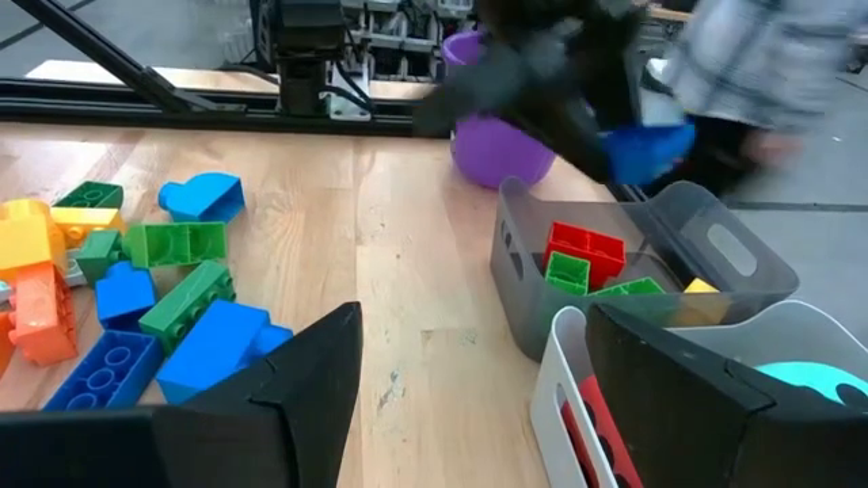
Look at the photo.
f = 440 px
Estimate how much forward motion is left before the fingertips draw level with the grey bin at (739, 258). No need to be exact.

23cm

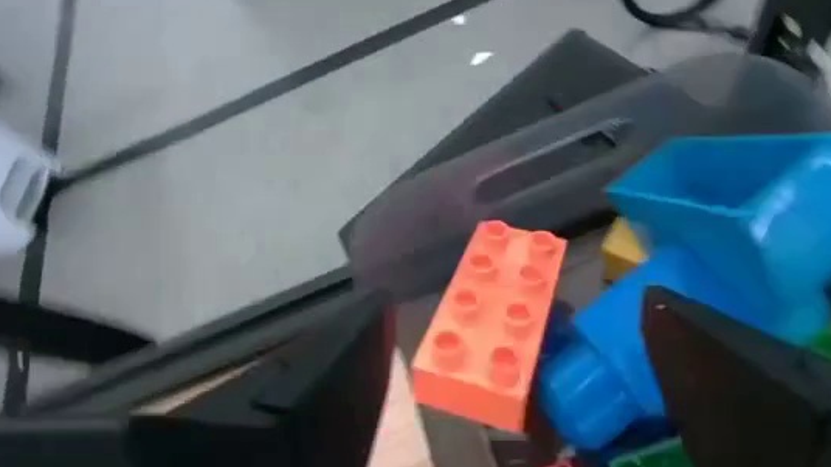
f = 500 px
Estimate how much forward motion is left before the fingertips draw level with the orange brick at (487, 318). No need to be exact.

2cm

